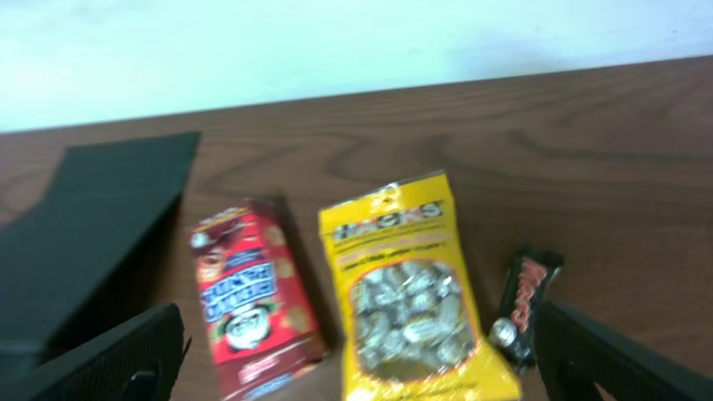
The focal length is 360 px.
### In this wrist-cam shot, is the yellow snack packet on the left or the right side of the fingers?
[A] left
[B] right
[B]

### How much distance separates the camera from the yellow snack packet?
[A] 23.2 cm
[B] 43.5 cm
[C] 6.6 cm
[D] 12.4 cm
[A]

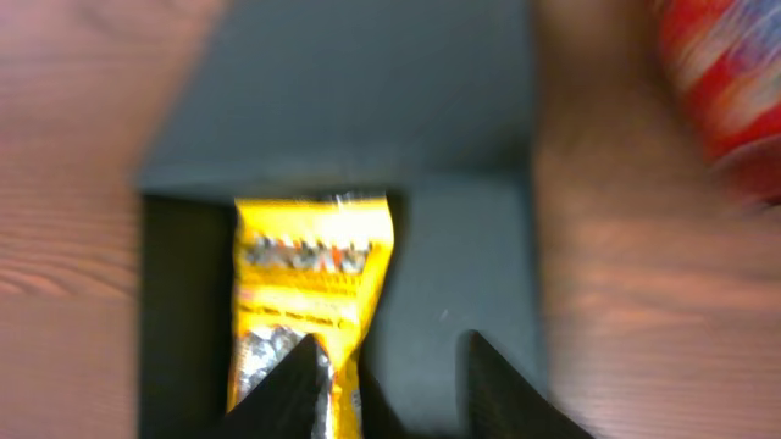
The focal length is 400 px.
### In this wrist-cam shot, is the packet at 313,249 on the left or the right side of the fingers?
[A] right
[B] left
[B]

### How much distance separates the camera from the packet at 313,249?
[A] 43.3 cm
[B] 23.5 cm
[B]

